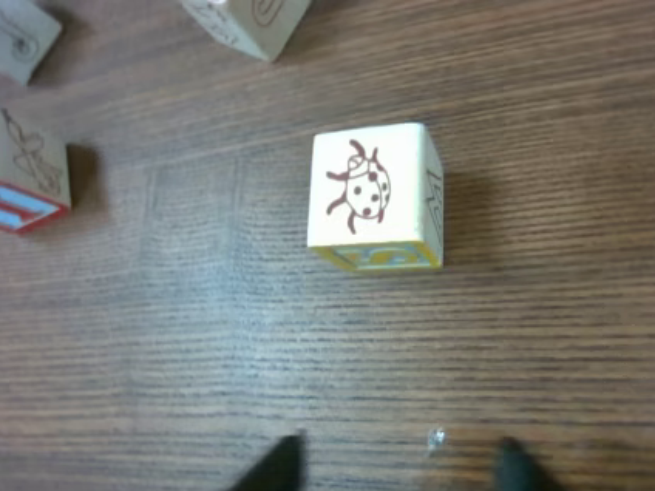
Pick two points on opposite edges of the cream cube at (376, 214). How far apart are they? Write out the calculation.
True size ≈ 4.0 cm
Edge pixels: (376, 127), (376, 270)
Size in the image = 270 − 127 = 143 px
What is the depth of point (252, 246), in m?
0.164
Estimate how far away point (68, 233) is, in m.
0.189
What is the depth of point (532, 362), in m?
0.132
